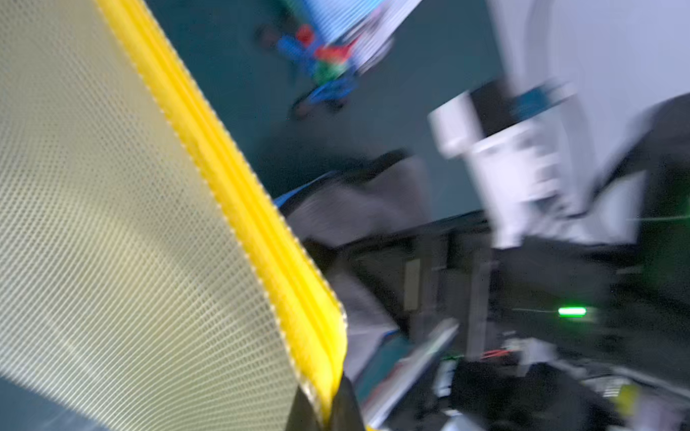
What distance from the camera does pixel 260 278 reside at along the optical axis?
0.079 meters

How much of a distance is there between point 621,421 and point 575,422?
3.5 cm

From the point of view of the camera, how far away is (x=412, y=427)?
344 millimetres

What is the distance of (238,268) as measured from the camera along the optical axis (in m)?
0.082

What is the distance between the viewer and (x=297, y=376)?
3.10 inches

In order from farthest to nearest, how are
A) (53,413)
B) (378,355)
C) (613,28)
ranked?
(613,28) → (378,355) → (53,413)

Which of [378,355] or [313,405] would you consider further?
[378,355]

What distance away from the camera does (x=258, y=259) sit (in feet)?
0.258

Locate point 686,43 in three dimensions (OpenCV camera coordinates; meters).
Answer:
(0.349, -0.166, 0.357)

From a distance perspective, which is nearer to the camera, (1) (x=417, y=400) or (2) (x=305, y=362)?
(2) (x=305, y=362)

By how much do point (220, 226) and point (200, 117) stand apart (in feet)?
0.079

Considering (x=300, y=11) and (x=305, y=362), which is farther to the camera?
(x=300, y=11)

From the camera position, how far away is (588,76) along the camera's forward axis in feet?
1.414

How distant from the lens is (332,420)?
0.250 feet

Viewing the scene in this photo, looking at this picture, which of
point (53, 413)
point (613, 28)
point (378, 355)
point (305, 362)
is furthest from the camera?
point (613, 28)

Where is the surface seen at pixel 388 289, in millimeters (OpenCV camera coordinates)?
(26, 42, 207)

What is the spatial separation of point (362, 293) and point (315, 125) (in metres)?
0.128

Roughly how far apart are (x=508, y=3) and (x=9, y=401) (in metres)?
0.528

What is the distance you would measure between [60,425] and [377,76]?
0.320 metres

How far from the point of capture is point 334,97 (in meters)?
0.274

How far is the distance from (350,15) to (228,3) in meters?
0.092

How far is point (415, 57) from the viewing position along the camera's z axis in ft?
1.033

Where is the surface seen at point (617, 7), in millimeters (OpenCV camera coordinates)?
(299, -215, 381)
